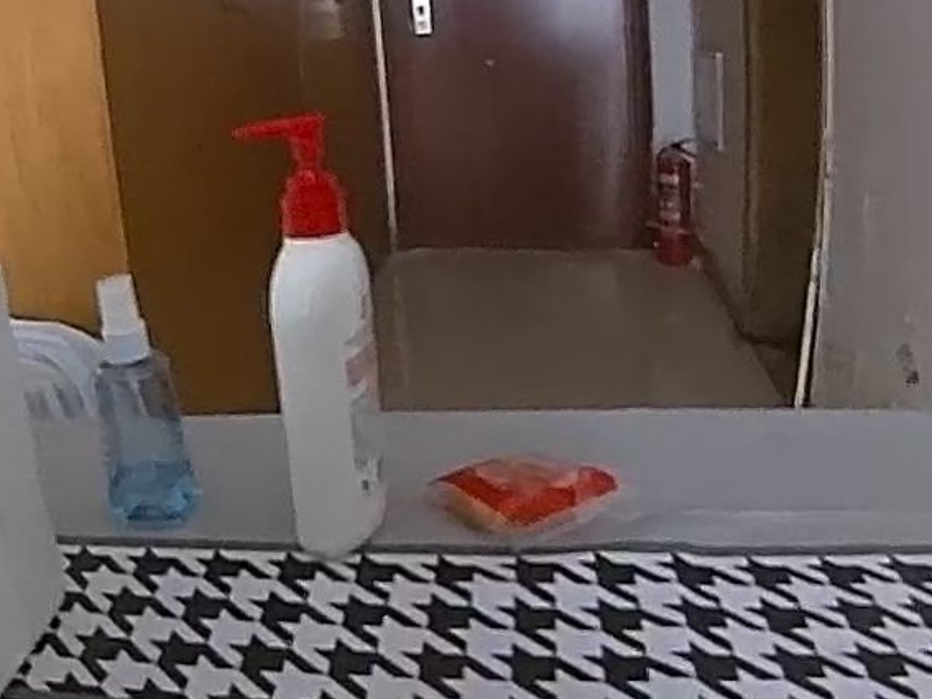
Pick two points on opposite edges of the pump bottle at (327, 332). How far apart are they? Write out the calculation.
Real span: about 4.6 cm
Edges: (271, 341), (374, 325)
Span in the image = sqrt((374 - 271)^2 + (341 - 325)^2) = 104 px
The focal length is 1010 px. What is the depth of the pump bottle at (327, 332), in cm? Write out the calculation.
Depth = focal length * real span / span in the image = 1010 * 4.6 / 104 = 44.7 cm
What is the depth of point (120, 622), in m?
0.439
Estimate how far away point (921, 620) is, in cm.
37.3
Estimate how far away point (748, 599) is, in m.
0.405
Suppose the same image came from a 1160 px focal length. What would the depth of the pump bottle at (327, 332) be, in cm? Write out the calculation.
Depth = focal length * real span / span in the image = 1160 * 4.6 / 104 = 51.3 cm
